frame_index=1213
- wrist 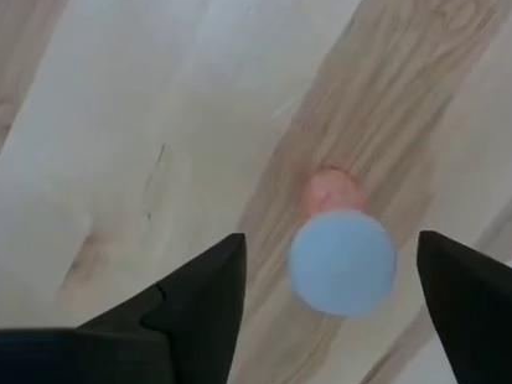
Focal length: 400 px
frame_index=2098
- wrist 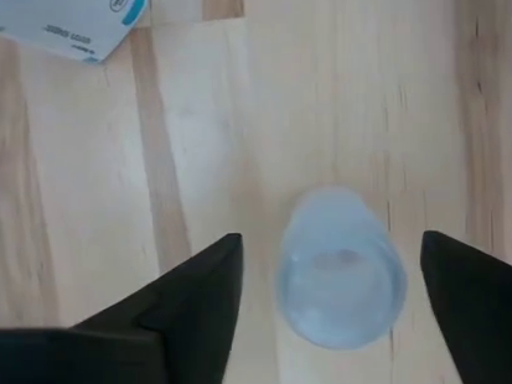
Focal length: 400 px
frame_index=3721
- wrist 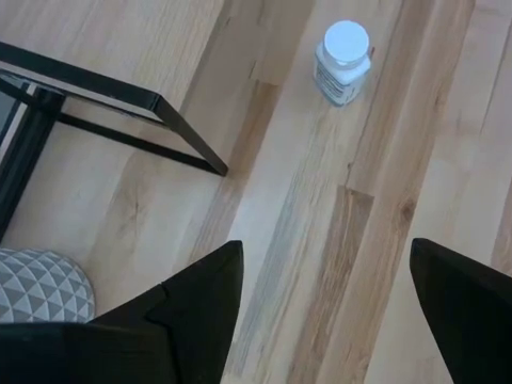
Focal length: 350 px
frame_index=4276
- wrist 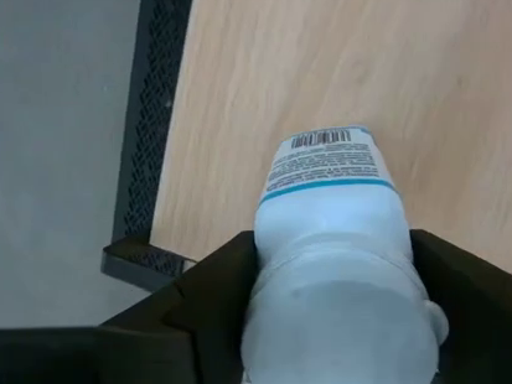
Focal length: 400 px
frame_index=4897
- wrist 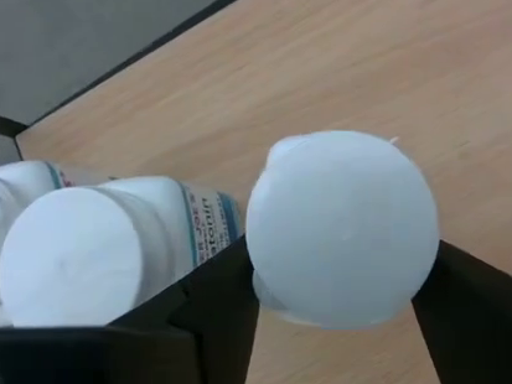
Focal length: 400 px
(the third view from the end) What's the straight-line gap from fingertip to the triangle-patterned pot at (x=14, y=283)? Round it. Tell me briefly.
Roughly 11 inches.
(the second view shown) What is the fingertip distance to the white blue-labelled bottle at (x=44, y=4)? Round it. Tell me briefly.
It measures 4 inches.
